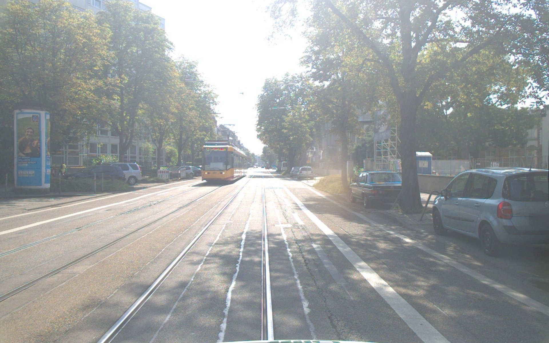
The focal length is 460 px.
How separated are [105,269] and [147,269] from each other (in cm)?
58

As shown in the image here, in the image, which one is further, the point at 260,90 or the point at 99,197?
the point at 260,90

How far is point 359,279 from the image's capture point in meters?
6.26

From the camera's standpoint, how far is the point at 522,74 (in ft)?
49.8

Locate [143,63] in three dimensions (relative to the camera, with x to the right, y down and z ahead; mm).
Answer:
(-11064, -8170, 37574)

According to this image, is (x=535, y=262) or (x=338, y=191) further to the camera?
(x=338, y=191)

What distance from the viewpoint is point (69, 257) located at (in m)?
7.55

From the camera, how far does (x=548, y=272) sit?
6.98 m

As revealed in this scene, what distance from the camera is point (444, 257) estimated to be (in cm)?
818

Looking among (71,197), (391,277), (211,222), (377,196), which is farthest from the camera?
(71,197)

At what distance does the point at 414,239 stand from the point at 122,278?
254 inches

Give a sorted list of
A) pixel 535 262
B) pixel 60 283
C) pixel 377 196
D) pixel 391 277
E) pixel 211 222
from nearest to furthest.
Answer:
pixel 60 283 < pixel 391 277 < pixel 535 262 < pixel 211 222 < pixel 377 196

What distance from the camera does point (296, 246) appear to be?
8619 millimetres

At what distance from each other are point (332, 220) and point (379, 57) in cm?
570

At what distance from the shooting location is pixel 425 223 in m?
12.9

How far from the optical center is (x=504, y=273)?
7151mm

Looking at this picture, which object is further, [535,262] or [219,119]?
[219,119]

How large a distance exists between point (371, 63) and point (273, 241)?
1209cm

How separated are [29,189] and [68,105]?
4.75 metres

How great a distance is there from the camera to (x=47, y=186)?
22528 mm

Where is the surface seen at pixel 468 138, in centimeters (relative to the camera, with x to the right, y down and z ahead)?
(1932, -293, 4710)

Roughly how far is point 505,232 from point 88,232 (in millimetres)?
8519

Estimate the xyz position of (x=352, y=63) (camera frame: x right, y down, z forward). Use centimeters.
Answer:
(301, -409, 1887)
